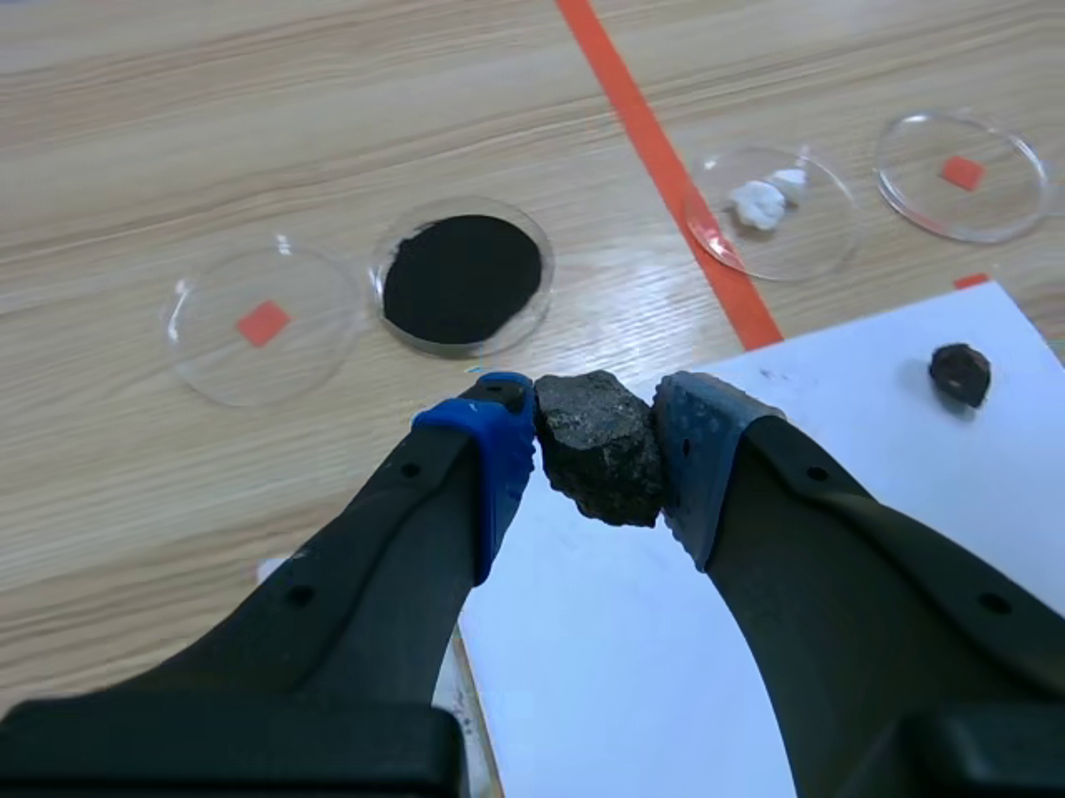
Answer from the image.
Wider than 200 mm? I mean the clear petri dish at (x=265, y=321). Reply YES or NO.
NO
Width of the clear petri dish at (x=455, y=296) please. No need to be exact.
Approx. 90 mm
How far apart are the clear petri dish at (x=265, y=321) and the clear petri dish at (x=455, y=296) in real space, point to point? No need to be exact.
Approx. 91 mm
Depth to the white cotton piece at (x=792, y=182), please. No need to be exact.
Approx. 336 mm
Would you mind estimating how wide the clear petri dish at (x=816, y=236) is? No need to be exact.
Approx. 90 mm
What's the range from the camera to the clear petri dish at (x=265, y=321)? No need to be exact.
Approx. 311 mm
